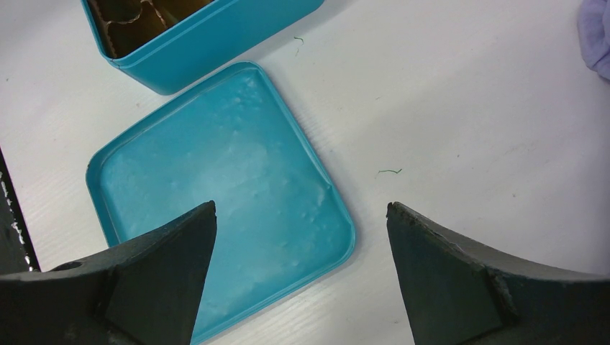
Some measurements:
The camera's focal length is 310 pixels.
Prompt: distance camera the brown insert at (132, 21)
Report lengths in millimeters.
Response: around 249mm

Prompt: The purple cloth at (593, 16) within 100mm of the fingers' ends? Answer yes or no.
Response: no

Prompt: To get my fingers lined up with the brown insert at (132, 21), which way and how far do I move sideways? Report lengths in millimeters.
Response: left by 136mm

